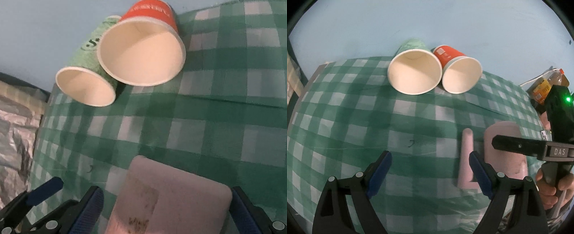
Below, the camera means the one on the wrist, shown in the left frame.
Estimate the distance from the camera to the red cup at pixel column 150, row 10.
(A) 6.6 in
(B) 3.0 in
(C) 14.3 in
Answer: (A)
Depth estimate for pixel column 62, row 174, please.
(A) 16.2 in
(B) 10.9 in
(C) 7.3 in
Answer: (B)
Tell me how far into the scene pixel column 269, row 37 sits, measured from the camera.
(A) 10.8 in
(B) 5.4 in
Answer: (B)
camera to pixel column 243, row 221 distance pls
(A) 1.7 in
(B) 7.8 in
(C) 4.7 in
(D) 2.8 in
Answer: (D)
For this image, determine the depth of pixel column 37, row 117.
(A) 22.9 in
(B) 10.7 in
Answer: (A)
Am I right that pixel column 155, row 76 is closer to the camera than pixel column 98, row 95, or not?
(A) Yes
(B) No
Answer: (A)
please estimate depth for pixel column 190, row 87
(A) 2.9 in
(B) 6.9 in
(C) 4.5 in
Answer: (B)
Report the point-to-point distance between the red cup at pixel column 150, row 10 and pixel column 62, row 174.
(A) 5.1 in
(B) 11.0 in
Answer: (B)
